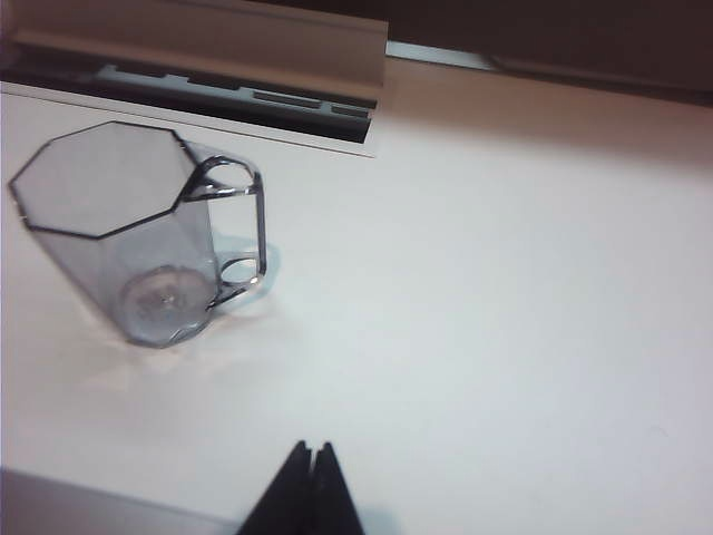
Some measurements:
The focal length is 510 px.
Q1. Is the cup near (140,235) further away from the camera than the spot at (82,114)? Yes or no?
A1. no

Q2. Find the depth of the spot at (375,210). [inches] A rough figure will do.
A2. 14 inches

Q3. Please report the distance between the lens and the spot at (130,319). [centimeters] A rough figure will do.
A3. 26 centimeters

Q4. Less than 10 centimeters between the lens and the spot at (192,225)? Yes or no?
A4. no

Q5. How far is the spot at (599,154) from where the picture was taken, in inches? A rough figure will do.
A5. 17 inches

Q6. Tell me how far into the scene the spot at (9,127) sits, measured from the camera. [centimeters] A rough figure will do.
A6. 41 centimeters

